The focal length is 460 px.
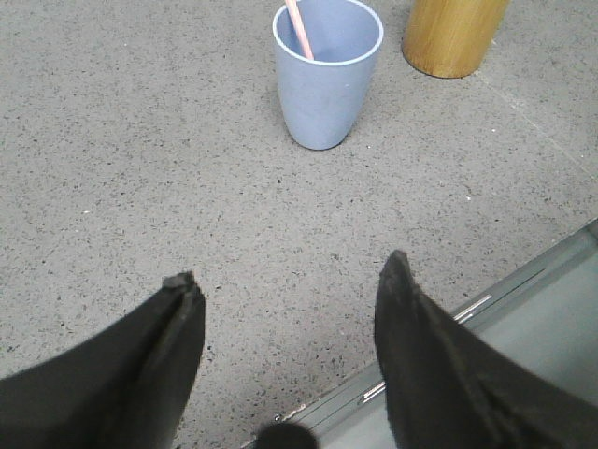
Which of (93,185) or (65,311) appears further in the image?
(93,185)

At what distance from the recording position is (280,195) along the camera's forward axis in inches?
14.70

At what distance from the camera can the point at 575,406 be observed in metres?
0.067

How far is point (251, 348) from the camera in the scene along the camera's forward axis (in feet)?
1.006

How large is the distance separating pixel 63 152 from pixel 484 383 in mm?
398

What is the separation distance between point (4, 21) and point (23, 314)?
0.337 meters

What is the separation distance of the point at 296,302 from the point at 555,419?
267 mm

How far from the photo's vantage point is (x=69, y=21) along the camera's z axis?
0.483m

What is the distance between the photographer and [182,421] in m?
0.281

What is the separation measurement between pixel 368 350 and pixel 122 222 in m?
0.206

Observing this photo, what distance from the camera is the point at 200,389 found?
0.291 metres

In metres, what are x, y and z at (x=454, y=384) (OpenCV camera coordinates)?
(0.026, 0.031, 0.078)

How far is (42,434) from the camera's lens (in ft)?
0.183

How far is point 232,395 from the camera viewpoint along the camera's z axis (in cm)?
29.0

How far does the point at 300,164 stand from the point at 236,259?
4.02 inches

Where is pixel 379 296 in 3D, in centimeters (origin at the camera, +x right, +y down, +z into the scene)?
(2.1, 2.4, 11.9)

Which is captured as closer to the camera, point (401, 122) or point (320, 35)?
point (320, 35)

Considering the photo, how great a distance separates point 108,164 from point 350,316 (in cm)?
23.4

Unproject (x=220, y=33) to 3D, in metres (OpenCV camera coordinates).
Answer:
(-0.083, -0.178, 0.481)

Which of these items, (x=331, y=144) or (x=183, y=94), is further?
(x=183, y=94)

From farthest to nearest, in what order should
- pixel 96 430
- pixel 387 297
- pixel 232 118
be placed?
pixel 232 118
pixel 387 297
pixel 96 430

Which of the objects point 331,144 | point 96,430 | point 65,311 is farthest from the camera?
point 331,144

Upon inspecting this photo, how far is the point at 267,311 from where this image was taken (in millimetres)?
320
